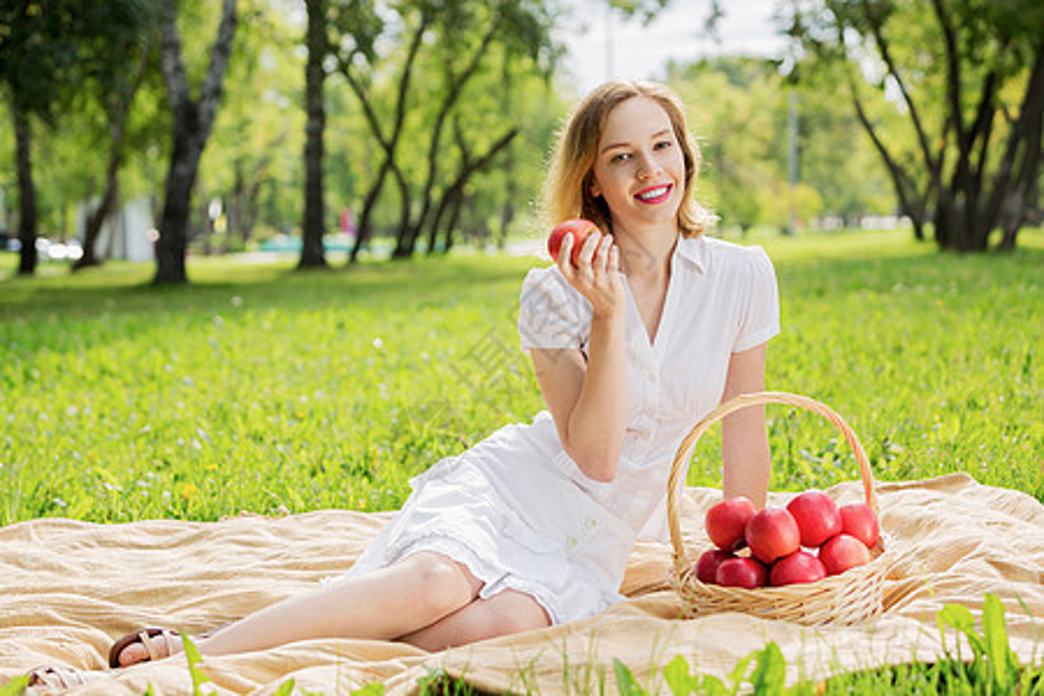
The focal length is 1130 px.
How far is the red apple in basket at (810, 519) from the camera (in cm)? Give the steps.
Edges: (801, 493), (823, 544)
Real span: about 15.4 cm
Span in the image = sqrt((823 - 801)^2 + (544 - 493)^2) = 56 px
Depth = focal length * real span / span in the image = 1130 * 15.4 / 56 = 310.8 cm
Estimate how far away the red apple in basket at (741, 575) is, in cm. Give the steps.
Edges: (716, 571), (767, 574)
Real span: about 13.9 cm
Span in the image = sqrt((767 - 716)^2 + (574 - 571)^2) = 51 px
Depth = focal length * real span / span in the image = 1130 * 13.9 / 51 = 308.0 cm
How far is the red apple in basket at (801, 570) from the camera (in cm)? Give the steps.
Edges: (768, 573), (824, 567)
Real span: about 15.0 cm
Span in the image = sqrt((824 - 768)^2 + (573 - 567)^2) = 56 px
Depth = focal length * real span / span in the image = 1130 * 15.0 / 56 = 302.7 cm
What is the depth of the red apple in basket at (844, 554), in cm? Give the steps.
Edges: (822, 564), (867, 547)
Real span: about 13.1 cm
Span in the image = sqrt((867 - 822)^2 + (564 - 547)^2) = 48 px
Depth = focal length * real span / span in the image = 1130 * 13.1 / 48 = 308.4 cm
